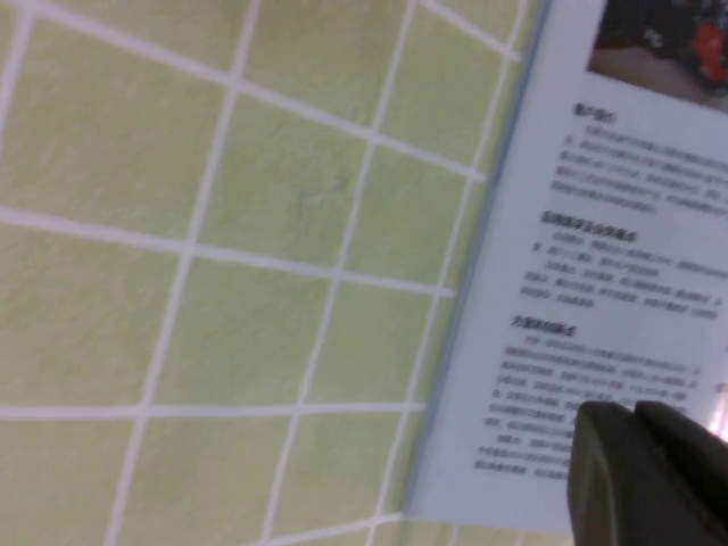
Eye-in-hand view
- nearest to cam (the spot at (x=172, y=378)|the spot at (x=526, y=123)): The spot at (x=172, y=378)
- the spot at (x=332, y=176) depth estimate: 204 millimeters
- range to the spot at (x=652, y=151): 265 millimeters
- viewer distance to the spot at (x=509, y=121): 249 millimeters
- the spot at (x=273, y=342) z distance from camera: 201 millimeters
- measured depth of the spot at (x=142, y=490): 182 millimeters
